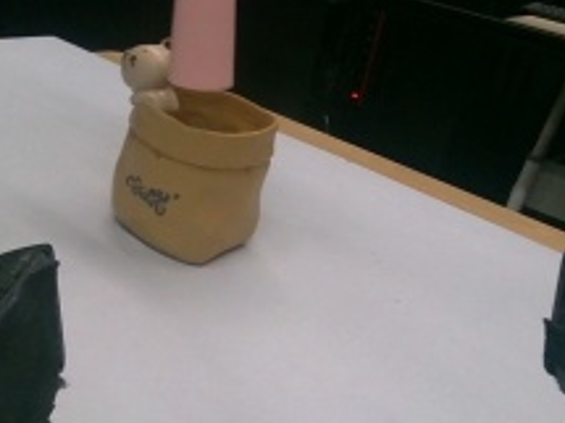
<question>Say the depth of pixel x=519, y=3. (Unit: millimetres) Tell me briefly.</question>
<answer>From the viewpoint of this photo, pixel x=519, y=3 is 1536 mm away.</answer>
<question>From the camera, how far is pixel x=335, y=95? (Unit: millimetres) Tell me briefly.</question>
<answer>From where the picture was taken, pixel x=335, y=95 is about 1986 mm away.</answer>
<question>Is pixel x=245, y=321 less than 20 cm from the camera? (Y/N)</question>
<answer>N</answer>
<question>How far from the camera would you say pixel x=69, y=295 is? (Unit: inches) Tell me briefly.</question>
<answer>Pixel x=69, y=295 is at a depth of 10.3 in.</answer>
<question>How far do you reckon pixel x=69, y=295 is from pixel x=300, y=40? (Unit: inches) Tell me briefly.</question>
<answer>The Euclidean distance from pixel x=69, y=295 to pixel x=300, y=40 measures 64.7 in.</answer>
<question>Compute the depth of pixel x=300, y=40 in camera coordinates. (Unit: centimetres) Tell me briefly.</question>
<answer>Pixel x=300, y=40 sits 179.7 cm from the camera.</answer>
